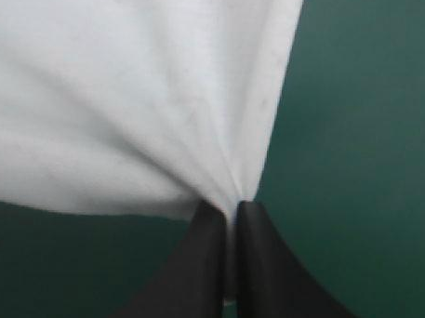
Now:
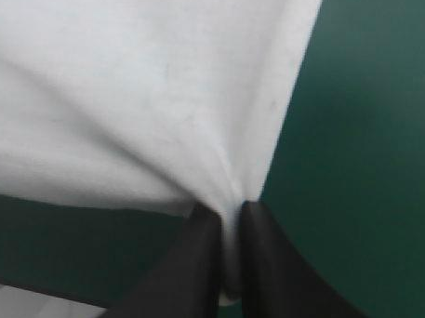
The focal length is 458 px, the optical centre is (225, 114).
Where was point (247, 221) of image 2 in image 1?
on the gripper
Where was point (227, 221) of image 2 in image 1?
moved
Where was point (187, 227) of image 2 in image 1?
on the gripper
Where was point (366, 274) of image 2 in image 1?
out of view
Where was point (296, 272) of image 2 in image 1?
on the gripper
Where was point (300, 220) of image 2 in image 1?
out of view
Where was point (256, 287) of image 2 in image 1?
on the gripper
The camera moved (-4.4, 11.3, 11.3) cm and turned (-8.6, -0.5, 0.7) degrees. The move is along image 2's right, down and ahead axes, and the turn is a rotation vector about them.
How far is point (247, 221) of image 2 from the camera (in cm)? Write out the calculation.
In image 1: it moves with the camera, so can't triangulate
Depth by eye: about 10.6 cm
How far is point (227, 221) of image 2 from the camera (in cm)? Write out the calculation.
In image 1: it moved, so can't triangulate
Depth by eye: about 11.8 cm
